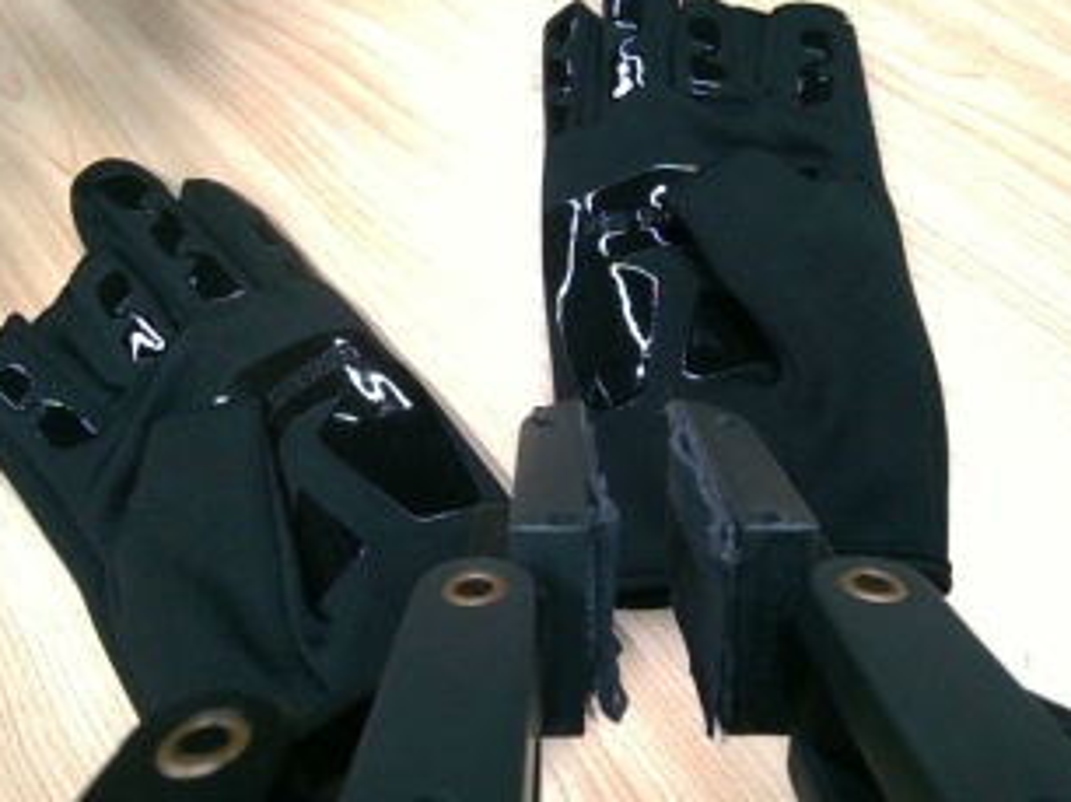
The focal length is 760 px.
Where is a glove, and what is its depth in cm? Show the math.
Position in the image: (197, 418)
Edges: (69, 570), (355, 312)
Size in pixels = sqrt((355 - 69)^2 + (570 - 312)^2) = 385 px
True size: about 9.7 cm
Distance = focal length * true size / size in pixels = 760 * 9.7 / 385 = 19.1 cm
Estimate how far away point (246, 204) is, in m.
0.233
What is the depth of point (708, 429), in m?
0.096
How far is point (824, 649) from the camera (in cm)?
6.6
